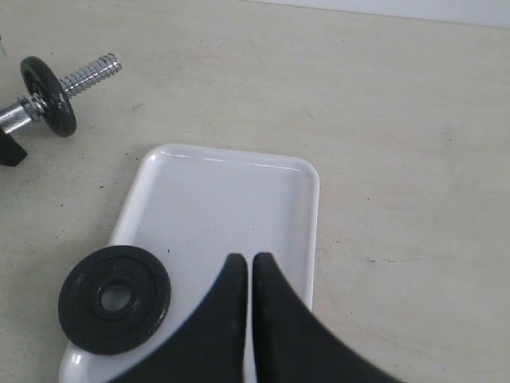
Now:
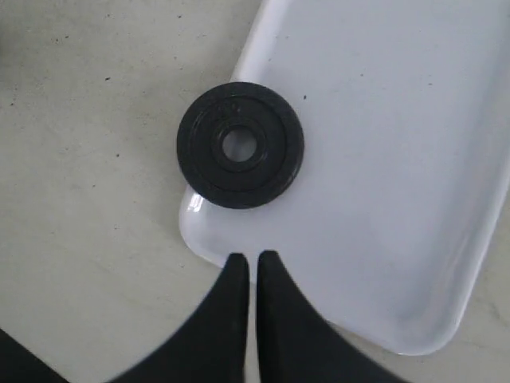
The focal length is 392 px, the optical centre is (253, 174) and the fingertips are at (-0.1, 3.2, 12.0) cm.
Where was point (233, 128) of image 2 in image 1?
[110, 283]
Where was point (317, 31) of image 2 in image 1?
[173, 203]
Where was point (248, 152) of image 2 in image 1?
[123, 301]
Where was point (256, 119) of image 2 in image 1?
[130, 272]
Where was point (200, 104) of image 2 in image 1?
[80, 268]
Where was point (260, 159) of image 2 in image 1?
[135, 305]
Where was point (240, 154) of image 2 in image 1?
[117, 304]
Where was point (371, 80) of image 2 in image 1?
[215, 232]
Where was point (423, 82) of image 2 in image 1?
[249, 228]
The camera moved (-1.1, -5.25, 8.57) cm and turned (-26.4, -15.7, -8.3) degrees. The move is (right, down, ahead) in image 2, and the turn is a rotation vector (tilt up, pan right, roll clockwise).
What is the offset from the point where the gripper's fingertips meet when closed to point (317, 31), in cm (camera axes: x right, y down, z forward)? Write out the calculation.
Match in image 1: (173, 203)
Lens distortion: small
Without the rotation = (173, 203) rotated by (26.4, 15.7, 8.3) degrees = (292, 10)
Parallax in x = 292 - 317 = -25 px
Pixels from centre = 292 - 253 = 39 px
Depth = (focal length * move right - pixels from centre * move ahead) / parallax = (392 * (-1.1) - 39 * 8.57) / (-25) = (-431.2 - 334.23) / (-25) = -765.43 / (-25) = 30.6 cm
Right of the camera = (x - centre x) * depth / focal length = (317 - 253) * 30.6 / 392 = 5.0 cm
Down from the camera = (y - centre y) * depth / focal length = (31 - 174) * 30.6 / 392 = -11.2 cm
From the fingertips = (right, down, depth) - fingertips = (5.0, -11.2, 30.6) - (-0.1, 3.2, 12.0) = (5.1, -14.4, 18.6) cm
Is that point where the fingertips would close? no
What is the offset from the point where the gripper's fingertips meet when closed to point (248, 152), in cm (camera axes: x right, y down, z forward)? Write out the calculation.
Match in image 1: (123, 301)
Lens distortion: small
Without the rotation = (123, 301) rotated by (26.4, 15.7, 8.3) degrees = (236, 103)
Parallax in y = 103 - 152 = -49 px
Pixels from centre = 103 - 174 = -71 px
Depth = (focal length * move down - pixels from centre * move ahead) / parallax = (392 * (-5.25) - (-71) * 8.57) / (-49) = (-2058 - (-608.47)) / (-49) = -1449.53 / (-49) = 29.6 cm
Right of the camera = (x - centre x) * depth / focal length = (248 - 253) * 29.6 / 392 = -0.4 cm
Down from the camera = (y - centre y) * depth / focal length = (152 - 174) * 29.6 / 392 = -1.7 cm
From the fingertips = (right, down, depth) - fingertips = (-0.4, -1.7, 29.6) - (-0.1, 3.2, 12.0) = (-0.3, -4.9, 17.6) cm
Is that point where the fingertips would close? no
